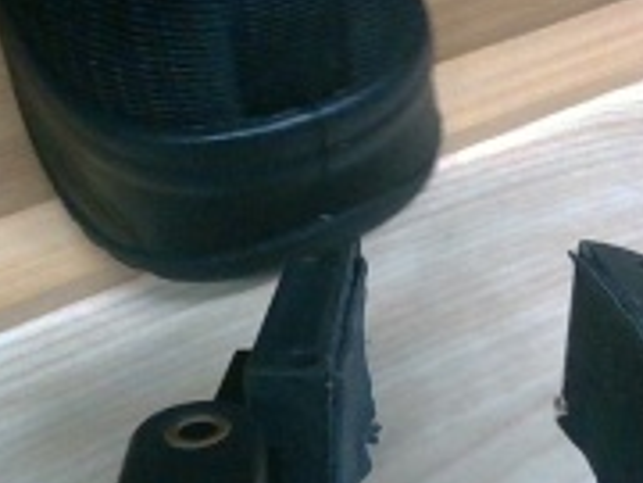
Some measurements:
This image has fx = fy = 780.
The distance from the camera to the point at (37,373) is 6.6 inches.
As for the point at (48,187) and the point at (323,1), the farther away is the point at (48,187).
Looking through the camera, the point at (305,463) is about 3.0 inches away.
